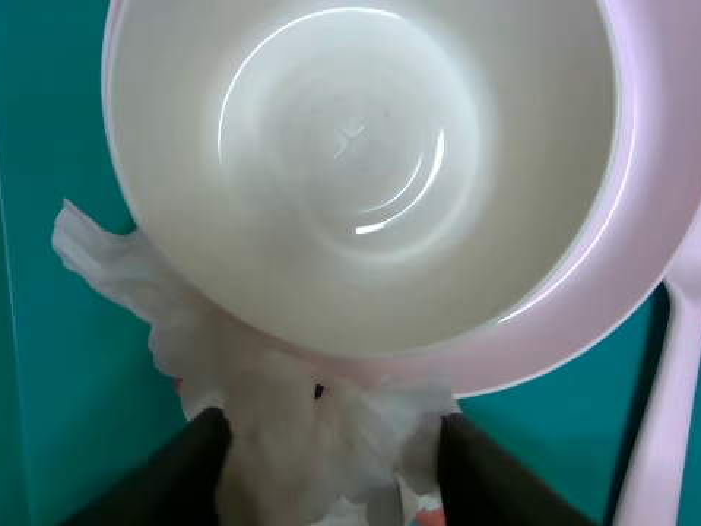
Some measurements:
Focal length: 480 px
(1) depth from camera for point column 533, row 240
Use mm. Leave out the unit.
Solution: 134
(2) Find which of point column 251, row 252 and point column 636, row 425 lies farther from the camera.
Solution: point column 636, row 425
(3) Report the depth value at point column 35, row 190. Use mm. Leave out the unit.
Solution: 150
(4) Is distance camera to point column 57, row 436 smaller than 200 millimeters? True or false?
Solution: True
